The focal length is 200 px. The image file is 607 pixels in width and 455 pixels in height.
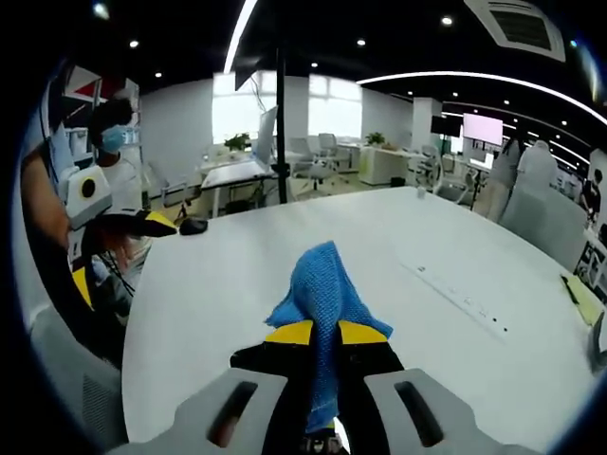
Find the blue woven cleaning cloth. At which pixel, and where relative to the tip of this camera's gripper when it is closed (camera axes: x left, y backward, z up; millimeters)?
[325,284], offset (5, 12, 24)

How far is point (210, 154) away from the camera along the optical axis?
2125 mm

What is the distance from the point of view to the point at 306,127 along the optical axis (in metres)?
4.35

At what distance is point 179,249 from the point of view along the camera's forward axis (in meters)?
0.44

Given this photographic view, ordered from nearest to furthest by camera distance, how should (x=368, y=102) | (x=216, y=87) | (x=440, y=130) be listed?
(x=440, y=130), (x=216, y=87), (x=368, y=102)

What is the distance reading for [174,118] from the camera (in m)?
3.00

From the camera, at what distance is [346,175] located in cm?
432.5

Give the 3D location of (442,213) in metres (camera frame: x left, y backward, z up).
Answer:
(-0.496, -0.671, 0.072)

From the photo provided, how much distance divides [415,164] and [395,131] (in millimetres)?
1895

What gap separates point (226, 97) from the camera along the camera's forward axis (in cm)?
333.4

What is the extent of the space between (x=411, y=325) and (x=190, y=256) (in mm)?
487

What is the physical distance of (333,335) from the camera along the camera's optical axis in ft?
0.33

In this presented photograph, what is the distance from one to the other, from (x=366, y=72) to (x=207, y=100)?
386.6 cm

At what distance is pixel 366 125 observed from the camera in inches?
193.69

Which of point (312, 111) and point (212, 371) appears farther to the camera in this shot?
point (312, 111)

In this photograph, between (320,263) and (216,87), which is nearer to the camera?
(320,263)

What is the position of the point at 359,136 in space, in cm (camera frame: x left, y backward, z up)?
(-121.7, -497.3, 261.6)

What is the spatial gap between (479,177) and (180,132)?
552.9cm
